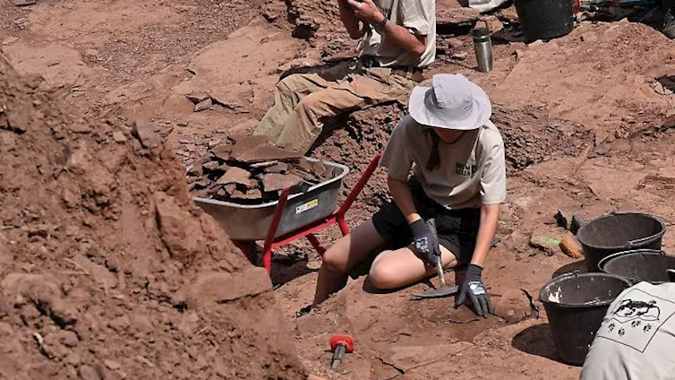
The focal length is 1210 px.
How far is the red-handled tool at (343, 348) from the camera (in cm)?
583.2
